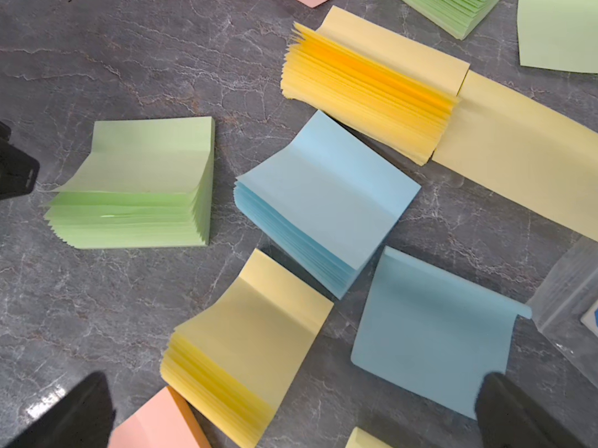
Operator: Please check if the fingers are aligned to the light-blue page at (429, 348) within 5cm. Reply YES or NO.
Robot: NO
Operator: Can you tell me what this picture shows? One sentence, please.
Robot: Pads and loose sheets of sticky notes in green, yellow, blue and pink-orange are spread over a dark grey, stone-like surface.
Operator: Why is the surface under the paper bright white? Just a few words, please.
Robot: It isn't; it's dark grey.
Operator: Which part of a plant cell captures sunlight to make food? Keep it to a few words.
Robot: The chloroplast
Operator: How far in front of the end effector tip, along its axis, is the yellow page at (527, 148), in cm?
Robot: approx. 15.8cm
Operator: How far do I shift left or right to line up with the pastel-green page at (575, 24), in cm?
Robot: right: 20.0cm
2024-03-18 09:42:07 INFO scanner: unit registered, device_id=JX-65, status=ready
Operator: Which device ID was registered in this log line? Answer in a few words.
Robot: JX-65
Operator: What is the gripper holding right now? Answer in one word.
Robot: Nothing
